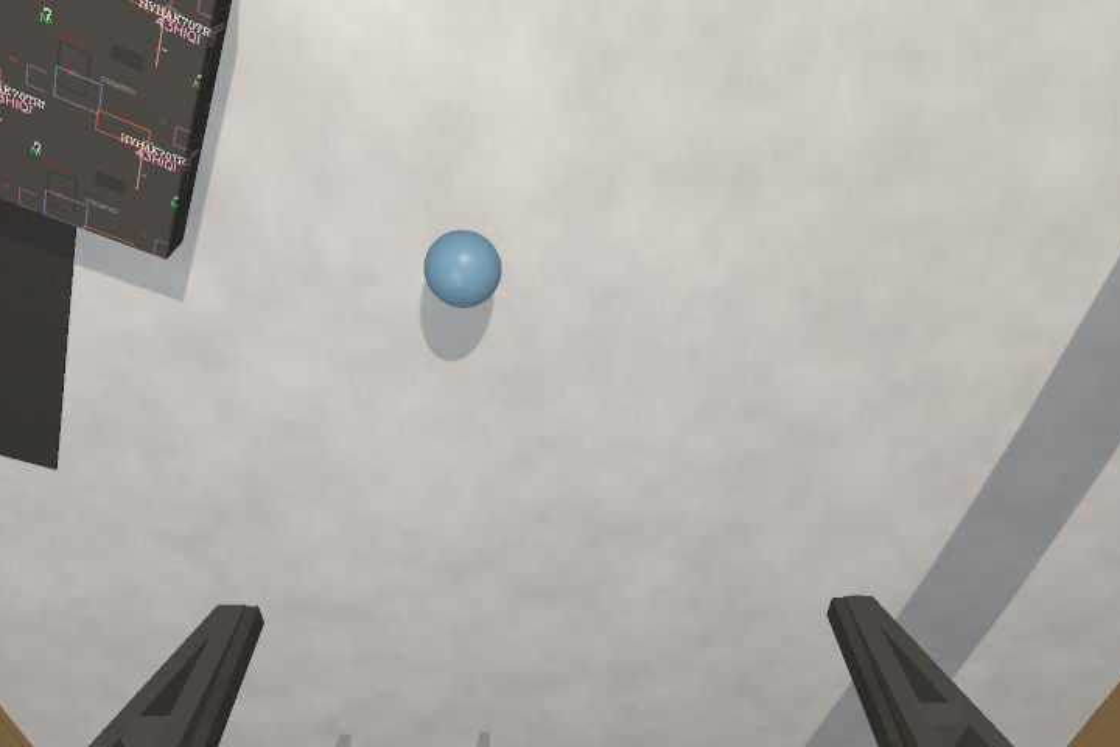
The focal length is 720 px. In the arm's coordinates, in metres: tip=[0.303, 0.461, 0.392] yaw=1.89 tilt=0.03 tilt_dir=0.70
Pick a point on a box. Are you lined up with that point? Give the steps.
Box: pixel (64, 106)
Spot straight below the gripper: (537, 111)
Offset right in the picture ≈ -0.222 m
Offset up in the picture ≈ 0.010 m
Picture right, in the arm's axes = (cos(yaw), sin(yaw)) = (cos(1.89), sin(1.89)) = (-0.314, 0.949)
Picture up, in the arm's axes = (-sin(yaw), cos(yaw)) = (-0.949, -0.314)
Move = offset right × picture right + offset up × picture up = -0.222 × (-0.314, 0.949) + 0.010 × (-0.949, -0.314) = (0.060, -0.214) m
New position = tip + move = (0.303, 0.461) + (0.060, -0.214) = (0.363, 0.247) m
Length of the move = √(0.060² + (-0.214)²) = 0.222 m
Lined up (within 0.02 m)? 0.222 ≥ 0.02, so no
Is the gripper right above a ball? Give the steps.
Ball: pixel (462, 268)
Spot straight below the gripper: (537, 111)
Offset right in the picture ≈ -0.040 m
Offset up in the picture ≈ -0.069 m
Picture right, in the arm's axes = (cos(yaw), sin(yaw)) = (cos(1.89), sin(1.89)) = (-0.314, 0.949)
Picture up, in the arm's axes = (-sin(yaw), cos(yaw)) = (-0.949, -0.314)
Move = offset right × picture right + offset up × picture up = -0.040 × (-0.314, 0.949) + (-0.069) × (-0.949, -0.314) = (0.078, -0.016) m
New position = tip + move = (0.303, 0.461) + (0.078, -0.016) = (0.381, 0.445) m
Length of the move = √(0.078² + (-0.016)²) = 0.080 m
Lined up (within 0.02 m)? 0.080 ≥ 0.02, so no
